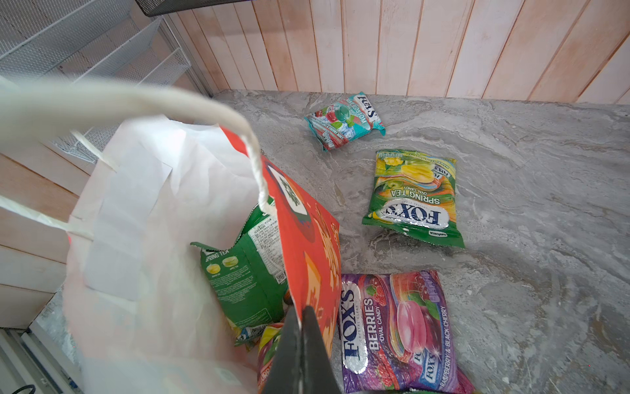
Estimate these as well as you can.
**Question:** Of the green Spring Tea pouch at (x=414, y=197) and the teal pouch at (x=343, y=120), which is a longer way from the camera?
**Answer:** teal pouch

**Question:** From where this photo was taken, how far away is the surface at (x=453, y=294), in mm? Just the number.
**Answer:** 297

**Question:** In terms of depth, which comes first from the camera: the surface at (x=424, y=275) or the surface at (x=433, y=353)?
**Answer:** surface at (x=433, y=353)

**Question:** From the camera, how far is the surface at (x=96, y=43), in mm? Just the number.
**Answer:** 499

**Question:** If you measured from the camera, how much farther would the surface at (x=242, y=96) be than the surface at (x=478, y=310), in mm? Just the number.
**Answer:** 404

